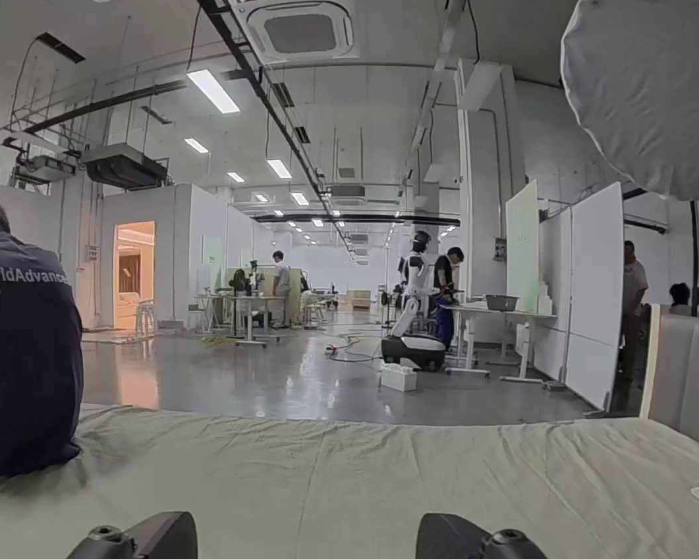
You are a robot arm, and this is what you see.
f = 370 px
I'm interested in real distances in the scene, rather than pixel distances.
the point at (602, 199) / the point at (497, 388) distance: 6.5 ft.
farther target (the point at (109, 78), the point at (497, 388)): The point at (109, 78).
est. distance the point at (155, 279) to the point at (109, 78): 12.9 ft.
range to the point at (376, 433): 3.0 ft.
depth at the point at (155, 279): 21.8 ft.
